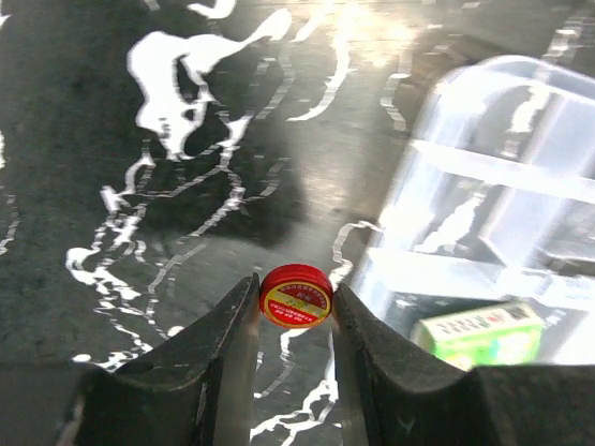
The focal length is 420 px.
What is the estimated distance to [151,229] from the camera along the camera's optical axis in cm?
15.7

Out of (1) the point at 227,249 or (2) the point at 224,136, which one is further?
(1) the point at 227,249

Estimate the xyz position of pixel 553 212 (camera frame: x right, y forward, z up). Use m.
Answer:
(0.115, 0.187, 0.005)

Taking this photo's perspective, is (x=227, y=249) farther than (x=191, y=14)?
Yes

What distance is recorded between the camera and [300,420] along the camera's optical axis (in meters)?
0.235

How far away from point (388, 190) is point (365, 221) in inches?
0.62

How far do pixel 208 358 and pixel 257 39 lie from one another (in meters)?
0.097

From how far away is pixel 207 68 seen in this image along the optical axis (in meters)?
0.131

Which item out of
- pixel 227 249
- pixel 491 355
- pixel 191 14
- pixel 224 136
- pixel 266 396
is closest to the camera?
pixel 191 14

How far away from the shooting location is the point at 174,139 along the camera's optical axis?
0.141 m

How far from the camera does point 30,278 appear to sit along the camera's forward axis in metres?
0.158

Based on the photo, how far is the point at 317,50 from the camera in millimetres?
134

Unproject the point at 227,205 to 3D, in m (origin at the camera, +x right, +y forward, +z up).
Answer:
(-0.026, 0.157, 0.007)

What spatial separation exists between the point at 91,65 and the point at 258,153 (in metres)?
0.057

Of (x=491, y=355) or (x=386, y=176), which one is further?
(x=491, y=355)

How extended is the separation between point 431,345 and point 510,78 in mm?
116

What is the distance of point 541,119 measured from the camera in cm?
16.1

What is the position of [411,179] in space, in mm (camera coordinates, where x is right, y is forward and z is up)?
(45, 165, 17)

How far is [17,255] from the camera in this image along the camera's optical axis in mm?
152

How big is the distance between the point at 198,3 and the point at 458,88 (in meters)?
0.091

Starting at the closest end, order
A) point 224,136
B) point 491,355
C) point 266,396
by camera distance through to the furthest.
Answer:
1. point 224,136
2. point 491,355
3. point 266,396

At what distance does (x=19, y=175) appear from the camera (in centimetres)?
13.8

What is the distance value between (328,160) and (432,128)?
4.0 cm
